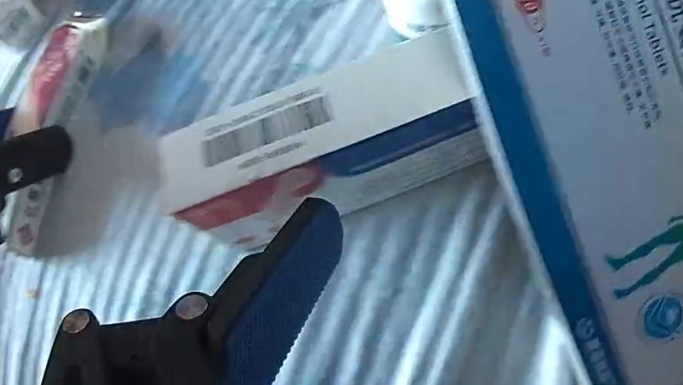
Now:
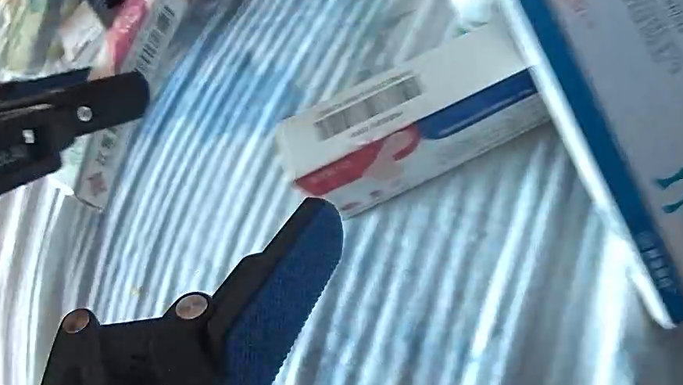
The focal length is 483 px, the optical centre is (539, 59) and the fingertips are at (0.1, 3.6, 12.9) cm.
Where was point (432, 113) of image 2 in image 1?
[340, 147]
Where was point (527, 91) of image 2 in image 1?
[466, 126]
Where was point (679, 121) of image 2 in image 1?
[645, 186]
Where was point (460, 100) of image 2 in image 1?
[377, 136]
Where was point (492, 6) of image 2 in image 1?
[435, 7]
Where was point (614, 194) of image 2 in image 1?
[552, 275]
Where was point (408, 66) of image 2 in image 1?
[319, 79]
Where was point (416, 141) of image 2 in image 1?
[321, 178]
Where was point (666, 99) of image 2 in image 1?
[632, 157]
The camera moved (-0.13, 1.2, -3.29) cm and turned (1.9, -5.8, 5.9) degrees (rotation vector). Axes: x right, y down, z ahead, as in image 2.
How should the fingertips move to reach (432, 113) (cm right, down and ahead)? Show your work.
In image 1: (340, 147)
Lens distortion: too large to triangulate
Depth ≈ 13.8 cm
Right of the camera = (x - centre x) * depth / focal length = (432 - 539) * 13.8 / 483 = -3.1 cm
Down from the camera = (y - centre y) * depth / focal length = (113 - 59) * 13.8 / 483 = 1.5 cm
From the fingertips = (right, down, depth) - fingertips = (-3.1, 1.5, 13.8) - (0.1, 3.6, 12.9) = (-3.2, -2.1, 0.9) cm
Between the fingers? maybe
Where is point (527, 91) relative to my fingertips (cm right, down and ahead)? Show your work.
In image 1: (466, 126)
Lens distortion: small
Without the rotation = (466, 126) rotated by (-1.9, 5.8, -5.9) degrees = (523, 146)
Parallax in y = 146 - 91 = 55 px
Pixels from centre = 146 - 59 = 87 px
Depth = (focal length * move down - pixels from centre * move ahead) / parallax = (483 * 1.2 - 87 * (-3.29)) / 55 = (579.6 - (-286.23)) / 55 = 865.83 / 55 = 15.7 cm
Right of the camera = (x - centre x) * depth / focal length = (527 - 539) * 15.7 / 483 = -0.4 cm
Down from the camera = (y - centre y) * depth / focal length = (91 - 59) * 15.7 / 483 = 1.0 cm
From the fingertips = (right, down, depth) - fingertips = (-0.4, 1.0, 15.7) - (0.1, 3.6, 12.9) = (-0.5, -2.6, 2.8) cm
Between the fingers? no
